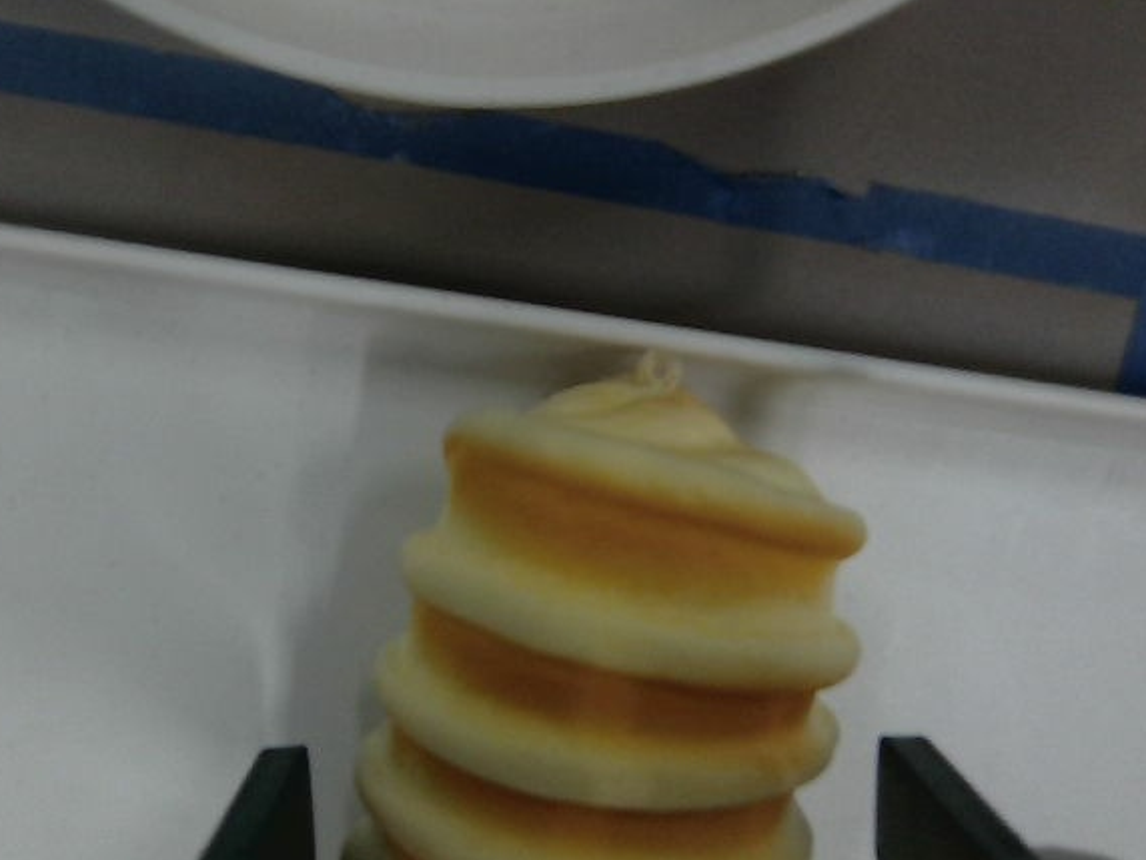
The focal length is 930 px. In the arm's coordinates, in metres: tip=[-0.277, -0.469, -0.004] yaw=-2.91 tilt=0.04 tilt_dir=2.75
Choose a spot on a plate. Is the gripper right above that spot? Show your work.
Plate: at (419, 25)
Where the gripper would land: (587, 762)
Gap right in the image ≈ -0.022 m
Gap up in the image ≈ 0.115 m
Image right, in the arm's axes = (cos(yaw), sin(yaw)) = (cos(-2.91), sin(-2.91)) = (-0.973, -0.230)
Image up, in the arm's axes = (-sin(yaw), cos(yaw)) = (0.230, -0.973)
Move = gap right × image right + gap up × image up = -0.022 × (-0.973, -0.230) + 0.115 × (0.230, -0.973) = (0.048, -0.107) m
Target = tip + move = (-0.277, -0.469) + (0.048, -0.107) = (-0.229, -0.576) m
Distance to move = √(0.048² + (-0.107)²) = 0.117 m
Lined up (within 0.02 m)? 0.117 ≥ 0.02, so no
